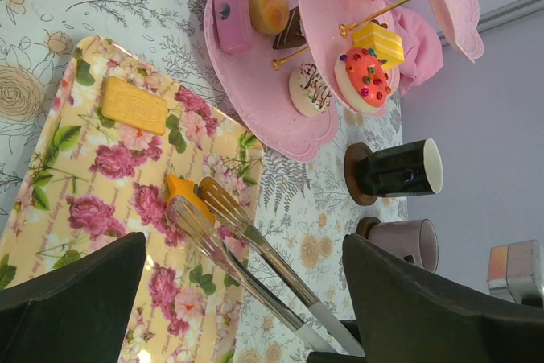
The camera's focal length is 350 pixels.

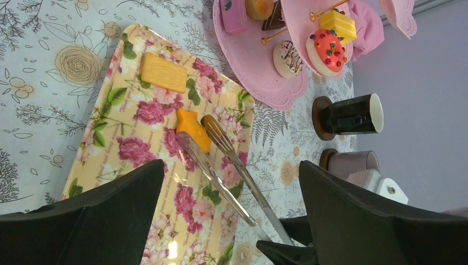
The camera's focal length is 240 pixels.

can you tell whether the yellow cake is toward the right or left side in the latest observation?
right
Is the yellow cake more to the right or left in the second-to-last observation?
right
